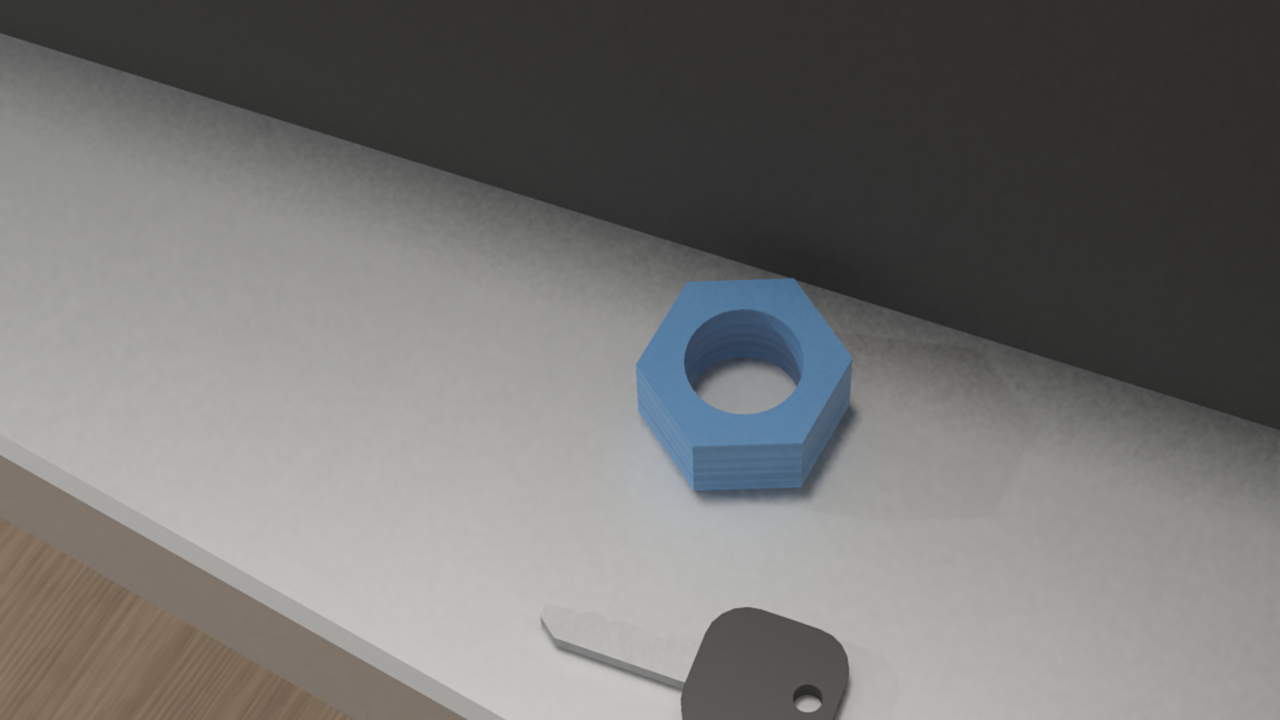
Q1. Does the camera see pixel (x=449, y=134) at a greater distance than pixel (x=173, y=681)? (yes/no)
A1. No

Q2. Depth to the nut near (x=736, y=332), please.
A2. Roughly 469 mm

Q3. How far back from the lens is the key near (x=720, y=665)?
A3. Roughly 448 mm

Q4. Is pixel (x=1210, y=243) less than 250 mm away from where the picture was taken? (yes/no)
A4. No

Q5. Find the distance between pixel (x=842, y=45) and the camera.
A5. Roughly 426 mm

